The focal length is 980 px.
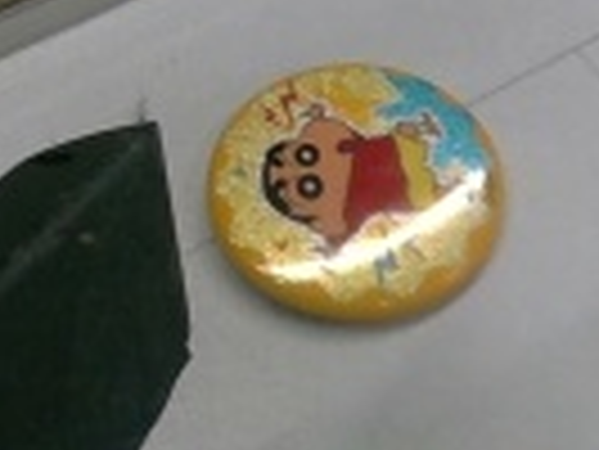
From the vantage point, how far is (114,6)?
173 mm

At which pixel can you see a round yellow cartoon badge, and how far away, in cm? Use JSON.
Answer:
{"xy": [353, 191], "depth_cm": 14.4}

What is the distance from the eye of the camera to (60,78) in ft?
0.55

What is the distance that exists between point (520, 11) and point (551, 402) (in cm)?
7.2

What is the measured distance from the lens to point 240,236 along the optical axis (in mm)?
143

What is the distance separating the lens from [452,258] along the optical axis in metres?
0.14

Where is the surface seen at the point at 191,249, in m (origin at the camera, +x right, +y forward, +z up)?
(-0.015, 0.149, -0.004)

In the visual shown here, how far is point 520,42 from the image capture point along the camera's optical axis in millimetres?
163

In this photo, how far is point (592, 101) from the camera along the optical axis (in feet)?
0.51

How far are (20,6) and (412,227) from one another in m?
0.08

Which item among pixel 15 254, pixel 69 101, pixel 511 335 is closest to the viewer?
pixel 15 254

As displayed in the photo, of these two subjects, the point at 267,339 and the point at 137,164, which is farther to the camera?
the point at 267,339

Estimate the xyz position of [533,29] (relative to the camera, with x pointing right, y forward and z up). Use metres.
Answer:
(0.040, 0.165, 0.034)

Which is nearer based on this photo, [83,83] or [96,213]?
[96,213]

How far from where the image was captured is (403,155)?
0.482 ft

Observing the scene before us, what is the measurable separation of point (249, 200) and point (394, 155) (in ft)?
0.07

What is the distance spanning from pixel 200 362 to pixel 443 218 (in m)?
0.04

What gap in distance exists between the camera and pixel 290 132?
0.492 ft
